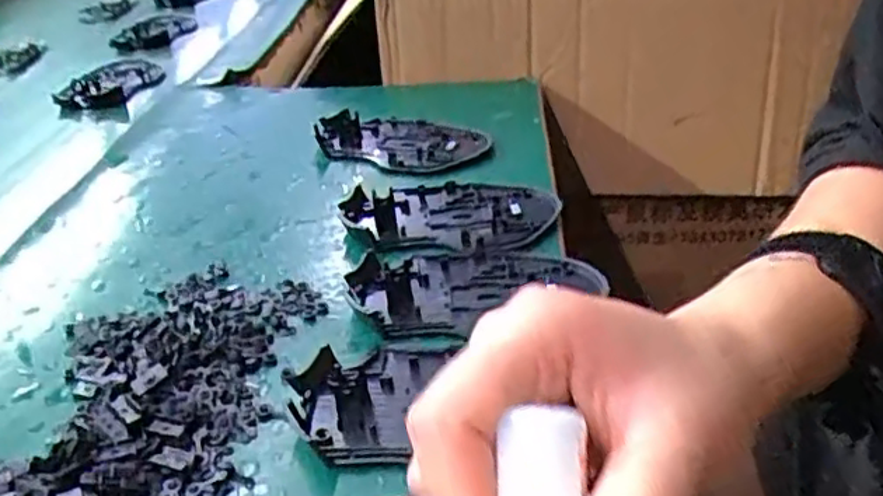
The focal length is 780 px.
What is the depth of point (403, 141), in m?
0.510
